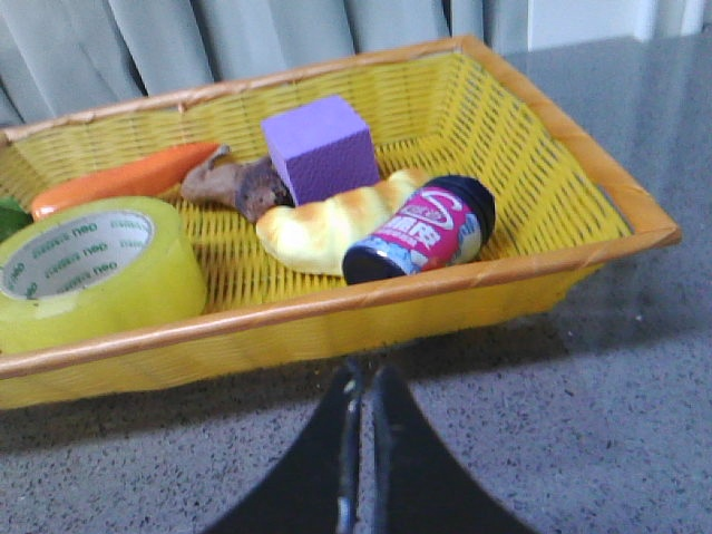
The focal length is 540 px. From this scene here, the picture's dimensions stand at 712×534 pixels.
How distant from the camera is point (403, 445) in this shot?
0.268ft

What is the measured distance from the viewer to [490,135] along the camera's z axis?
0.364 meters

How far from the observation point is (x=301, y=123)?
36.5cm

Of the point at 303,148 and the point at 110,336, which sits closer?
the point at 110,336

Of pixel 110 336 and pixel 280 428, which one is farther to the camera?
pixel 280 428

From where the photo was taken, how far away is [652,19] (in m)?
0.556

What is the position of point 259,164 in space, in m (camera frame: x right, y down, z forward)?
(-0.070, -0.074, 0.395)

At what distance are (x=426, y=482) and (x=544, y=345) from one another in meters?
0.220

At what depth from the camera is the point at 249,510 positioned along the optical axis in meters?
0.068

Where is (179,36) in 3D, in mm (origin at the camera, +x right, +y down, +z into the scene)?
(-188, -246, 583)

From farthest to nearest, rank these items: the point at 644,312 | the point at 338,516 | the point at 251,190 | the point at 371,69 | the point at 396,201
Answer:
the point at 371,69
the point at 251,190
the point at 396,201
the point at 644,312
the point at 338,516

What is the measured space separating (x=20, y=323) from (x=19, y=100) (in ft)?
1.664

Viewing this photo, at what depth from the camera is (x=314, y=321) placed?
22.8 centimetres

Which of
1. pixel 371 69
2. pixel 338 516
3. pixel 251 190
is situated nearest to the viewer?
pixel 338 516

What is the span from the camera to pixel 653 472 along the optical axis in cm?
21.8

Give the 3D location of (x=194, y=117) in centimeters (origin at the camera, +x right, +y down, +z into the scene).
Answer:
(-13.0, -12.0, 43.9)

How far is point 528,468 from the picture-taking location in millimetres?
227

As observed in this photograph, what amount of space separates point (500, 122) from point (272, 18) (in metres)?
0.329

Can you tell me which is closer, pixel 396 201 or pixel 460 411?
pixel 460 411

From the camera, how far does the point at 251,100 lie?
435 millimetres

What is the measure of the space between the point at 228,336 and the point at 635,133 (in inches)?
13.99

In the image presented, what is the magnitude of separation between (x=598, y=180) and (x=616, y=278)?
0.256 feet

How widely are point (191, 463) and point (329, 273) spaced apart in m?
0.125
